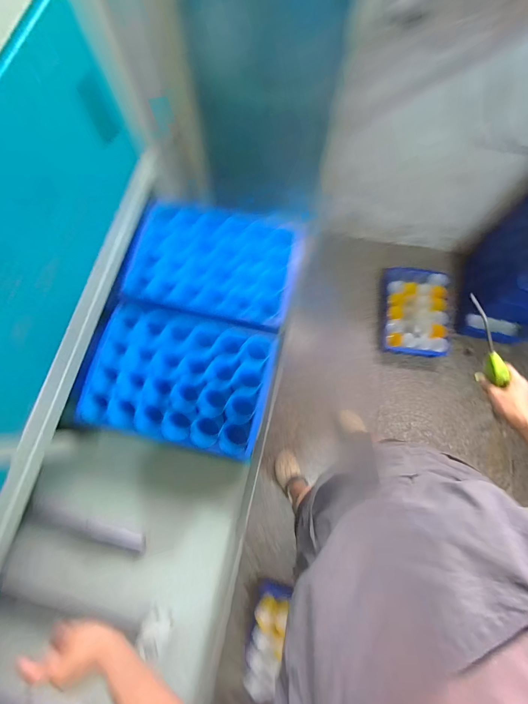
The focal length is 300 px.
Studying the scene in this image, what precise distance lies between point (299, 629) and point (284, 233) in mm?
738

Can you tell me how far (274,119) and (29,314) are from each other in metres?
0.932

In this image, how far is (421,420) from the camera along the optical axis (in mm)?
1310

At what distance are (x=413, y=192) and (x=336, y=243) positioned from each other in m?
0.384

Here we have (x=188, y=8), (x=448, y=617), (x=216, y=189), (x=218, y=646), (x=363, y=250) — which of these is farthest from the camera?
(x=363, y=250)

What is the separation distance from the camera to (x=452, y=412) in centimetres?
129.2

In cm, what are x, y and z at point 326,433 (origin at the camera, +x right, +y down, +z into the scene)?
(28.1, 36.7, 132.9)

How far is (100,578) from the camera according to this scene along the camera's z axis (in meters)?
0.784

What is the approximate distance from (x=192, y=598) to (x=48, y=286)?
72.3 centimetres

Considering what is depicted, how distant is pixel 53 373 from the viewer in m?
0.568

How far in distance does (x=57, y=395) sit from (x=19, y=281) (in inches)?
9.04

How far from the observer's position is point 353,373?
138.8cm

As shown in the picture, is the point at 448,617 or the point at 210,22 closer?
the point at 448,617

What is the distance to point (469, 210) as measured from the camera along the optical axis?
4.110ft

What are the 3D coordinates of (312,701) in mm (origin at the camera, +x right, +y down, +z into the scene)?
(33, 234, 198)

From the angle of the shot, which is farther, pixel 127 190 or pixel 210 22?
pixel 210 22

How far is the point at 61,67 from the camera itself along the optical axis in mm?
472

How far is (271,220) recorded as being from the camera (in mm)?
1216

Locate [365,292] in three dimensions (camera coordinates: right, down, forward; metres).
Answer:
(0.539, -0.317, 1.576)

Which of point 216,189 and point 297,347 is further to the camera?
point 297,347

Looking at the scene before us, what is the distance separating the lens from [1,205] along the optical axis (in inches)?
16.94

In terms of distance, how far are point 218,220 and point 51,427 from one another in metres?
0.612

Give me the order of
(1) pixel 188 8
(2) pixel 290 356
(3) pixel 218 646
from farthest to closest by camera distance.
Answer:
(2) pixel 290 356, (1) pixel 188 8, (3) pixel 218 646
